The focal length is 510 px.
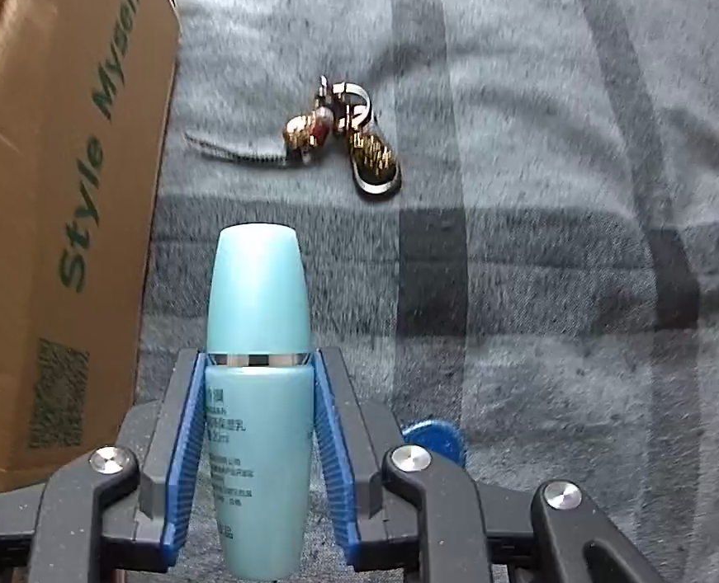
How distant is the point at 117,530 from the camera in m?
0.07

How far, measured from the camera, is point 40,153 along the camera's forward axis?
11.3cm

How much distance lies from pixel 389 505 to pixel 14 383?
0.09 m

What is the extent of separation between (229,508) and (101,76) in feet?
0.46

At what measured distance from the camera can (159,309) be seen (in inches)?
7.62

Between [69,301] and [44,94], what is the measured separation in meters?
0.06

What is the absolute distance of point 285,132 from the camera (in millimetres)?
217

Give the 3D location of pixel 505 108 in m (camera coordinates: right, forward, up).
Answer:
(0.072, 0.223, 0.083)

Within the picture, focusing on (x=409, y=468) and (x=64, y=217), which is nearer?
(x=409, y=468)

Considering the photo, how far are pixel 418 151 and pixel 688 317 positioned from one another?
0.15 m

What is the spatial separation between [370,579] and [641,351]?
0.461ft

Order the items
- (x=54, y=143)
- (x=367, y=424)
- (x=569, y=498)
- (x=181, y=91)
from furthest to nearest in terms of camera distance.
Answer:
1. (x=181, y=91)
2. (x=54, y=143)
3. (x=367, y=424)
4. (x=569, y=498)

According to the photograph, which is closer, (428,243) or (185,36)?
(428,243)

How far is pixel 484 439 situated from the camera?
187 mm

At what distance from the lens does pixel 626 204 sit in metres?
0.21

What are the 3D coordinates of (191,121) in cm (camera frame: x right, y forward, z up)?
(-7.6, 21.7, 7.9)

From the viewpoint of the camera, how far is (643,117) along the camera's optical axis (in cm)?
22.5

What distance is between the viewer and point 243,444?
10.4 centimetres

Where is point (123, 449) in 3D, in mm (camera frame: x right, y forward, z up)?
(-40, 80, -29)

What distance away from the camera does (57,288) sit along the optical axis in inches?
4.95

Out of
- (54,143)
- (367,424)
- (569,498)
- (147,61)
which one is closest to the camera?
(569,498)

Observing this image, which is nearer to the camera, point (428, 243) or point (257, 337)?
point (257, 337)

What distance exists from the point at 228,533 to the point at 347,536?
0.05 meters
